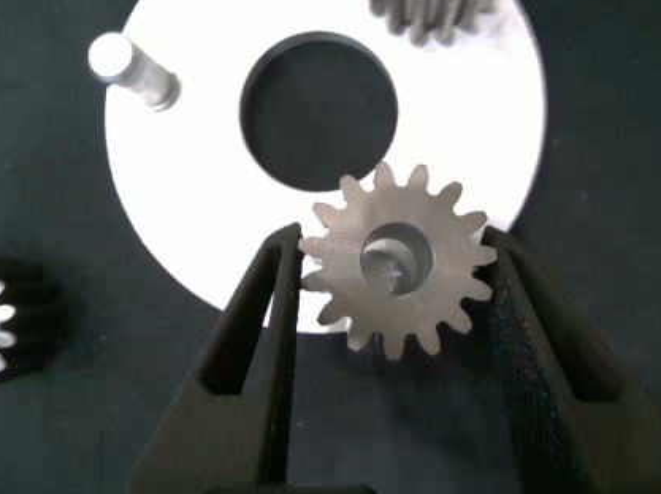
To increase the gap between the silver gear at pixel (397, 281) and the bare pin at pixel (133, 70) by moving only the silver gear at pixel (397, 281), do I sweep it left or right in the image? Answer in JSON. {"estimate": "right"}
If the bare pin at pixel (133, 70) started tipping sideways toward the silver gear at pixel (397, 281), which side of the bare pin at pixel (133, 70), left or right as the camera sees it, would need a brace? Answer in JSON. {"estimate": "right"}
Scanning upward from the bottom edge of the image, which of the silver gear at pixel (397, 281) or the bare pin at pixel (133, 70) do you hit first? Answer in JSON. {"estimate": "the silver gear"}
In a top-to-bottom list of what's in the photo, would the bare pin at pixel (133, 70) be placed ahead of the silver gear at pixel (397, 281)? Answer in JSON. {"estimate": "yes"}
